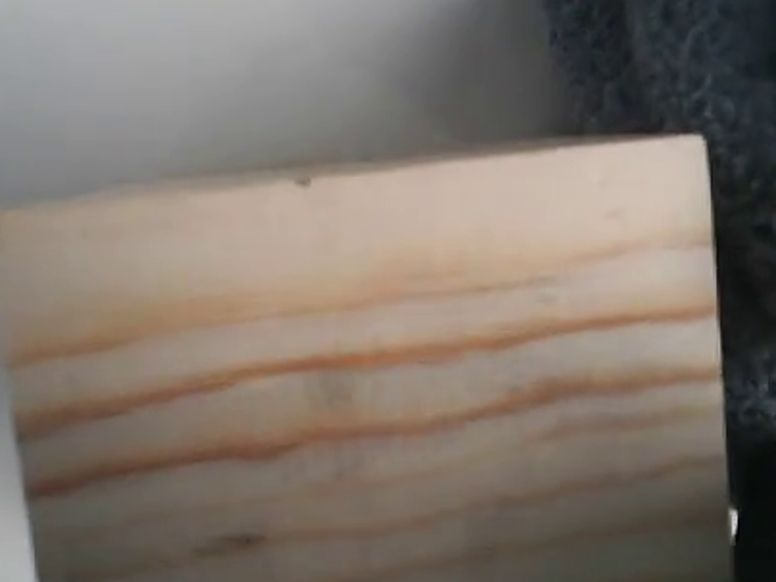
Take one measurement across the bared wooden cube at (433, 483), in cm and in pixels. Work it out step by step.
Physical size ≈ 7.7 cm
Edge pixels: (30, 516), (725, 460)
Size in the image = √((725 − 30)² + (516 − 460)²) = 697 px
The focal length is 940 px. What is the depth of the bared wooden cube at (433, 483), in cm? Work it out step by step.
Distance from the camera = focal length × physical size / size in the image = 940 × 7.7 / 697 = 10.4 cm
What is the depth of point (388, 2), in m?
0.175
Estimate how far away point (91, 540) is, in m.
0.104
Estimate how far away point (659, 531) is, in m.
0.108
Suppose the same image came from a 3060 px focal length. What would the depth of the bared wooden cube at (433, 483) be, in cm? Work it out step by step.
Distance from the camera = focal length × physical size / size in the image = 3060 × 7.7 / 697 = 33.8 cm
